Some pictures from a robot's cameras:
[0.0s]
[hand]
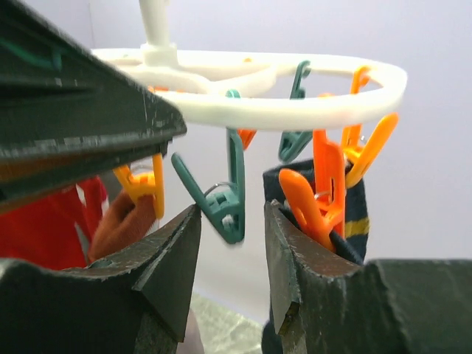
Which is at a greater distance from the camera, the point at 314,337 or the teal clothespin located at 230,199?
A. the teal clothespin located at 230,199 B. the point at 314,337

A

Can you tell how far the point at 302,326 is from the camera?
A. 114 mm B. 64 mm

B

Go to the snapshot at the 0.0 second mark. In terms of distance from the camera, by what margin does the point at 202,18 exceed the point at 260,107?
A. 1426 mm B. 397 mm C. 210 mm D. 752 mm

B

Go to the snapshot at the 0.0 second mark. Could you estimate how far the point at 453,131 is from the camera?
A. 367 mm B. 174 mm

A

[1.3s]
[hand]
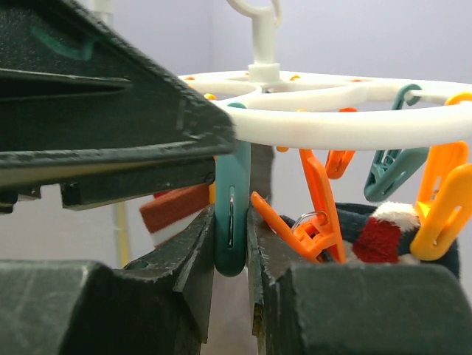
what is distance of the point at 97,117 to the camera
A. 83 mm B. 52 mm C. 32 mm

A

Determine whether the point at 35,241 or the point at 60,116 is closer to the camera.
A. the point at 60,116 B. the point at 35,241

A

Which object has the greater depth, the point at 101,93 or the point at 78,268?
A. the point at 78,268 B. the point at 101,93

B

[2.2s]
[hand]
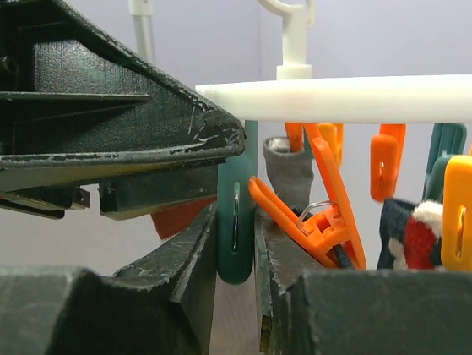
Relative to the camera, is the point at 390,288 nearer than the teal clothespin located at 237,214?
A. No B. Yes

B

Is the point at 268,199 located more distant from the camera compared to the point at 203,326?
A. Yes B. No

A

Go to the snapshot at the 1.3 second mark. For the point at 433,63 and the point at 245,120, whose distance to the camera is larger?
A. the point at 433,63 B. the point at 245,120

A

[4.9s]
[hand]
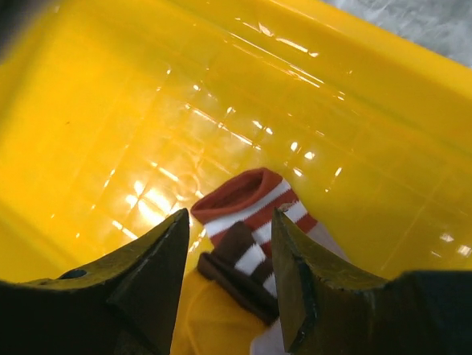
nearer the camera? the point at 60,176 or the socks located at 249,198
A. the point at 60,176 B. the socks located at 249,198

B

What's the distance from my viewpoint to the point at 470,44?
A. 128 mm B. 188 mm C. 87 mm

B

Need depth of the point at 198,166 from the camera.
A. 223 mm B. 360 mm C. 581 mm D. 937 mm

A

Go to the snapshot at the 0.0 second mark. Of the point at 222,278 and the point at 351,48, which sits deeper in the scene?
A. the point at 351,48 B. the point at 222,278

B

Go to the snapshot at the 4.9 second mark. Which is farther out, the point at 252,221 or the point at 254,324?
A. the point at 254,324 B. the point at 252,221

B

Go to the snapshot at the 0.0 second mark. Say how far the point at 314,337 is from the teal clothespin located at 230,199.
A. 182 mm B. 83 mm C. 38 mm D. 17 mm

B

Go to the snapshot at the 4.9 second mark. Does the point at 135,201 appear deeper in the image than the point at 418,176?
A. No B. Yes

B

